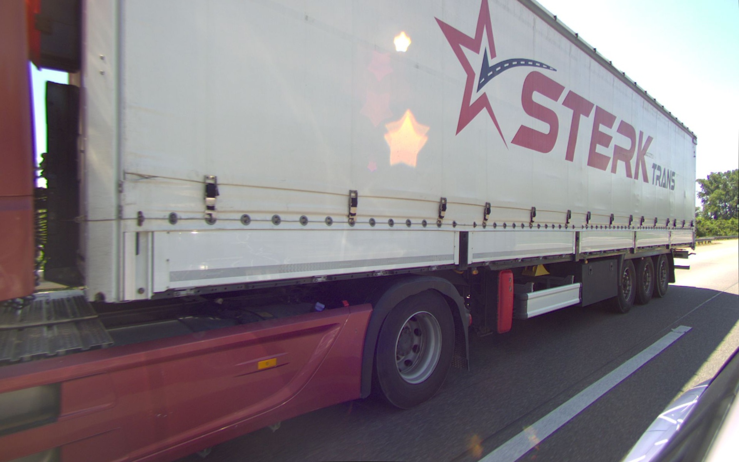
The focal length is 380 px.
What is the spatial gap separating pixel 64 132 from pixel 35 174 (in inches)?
8.2

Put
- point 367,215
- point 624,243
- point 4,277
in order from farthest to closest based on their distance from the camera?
point 624,243 → point 367,215 → point 4,277

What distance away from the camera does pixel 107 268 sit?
70.2 inches

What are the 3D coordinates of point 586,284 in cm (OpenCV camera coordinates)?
(324, 81, 558)

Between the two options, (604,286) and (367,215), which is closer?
(367,215)

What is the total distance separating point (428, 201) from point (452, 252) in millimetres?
498

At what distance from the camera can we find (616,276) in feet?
21.2

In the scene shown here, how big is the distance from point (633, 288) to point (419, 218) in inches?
242

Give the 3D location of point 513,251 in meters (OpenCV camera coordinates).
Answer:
(1.61, 0.26, 4.13)

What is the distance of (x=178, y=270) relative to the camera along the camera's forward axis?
1.99 meters

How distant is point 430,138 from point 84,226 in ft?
8.08

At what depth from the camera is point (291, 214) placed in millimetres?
2404

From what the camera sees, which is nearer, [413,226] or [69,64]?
[69,64]

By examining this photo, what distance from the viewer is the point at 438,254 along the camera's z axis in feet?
10.5

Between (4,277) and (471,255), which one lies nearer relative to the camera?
(4,277)

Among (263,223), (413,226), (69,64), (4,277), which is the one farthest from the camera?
(413,226)

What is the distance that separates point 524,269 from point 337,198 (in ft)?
12.2

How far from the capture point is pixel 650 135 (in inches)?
289

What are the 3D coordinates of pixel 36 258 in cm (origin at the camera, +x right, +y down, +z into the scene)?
(-140, 13, 163)

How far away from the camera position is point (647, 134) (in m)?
7.15

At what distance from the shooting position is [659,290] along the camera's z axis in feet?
28.3

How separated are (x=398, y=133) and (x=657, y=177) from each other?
7.33 metres

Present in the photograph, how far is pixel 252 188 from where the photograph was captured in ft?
7.54
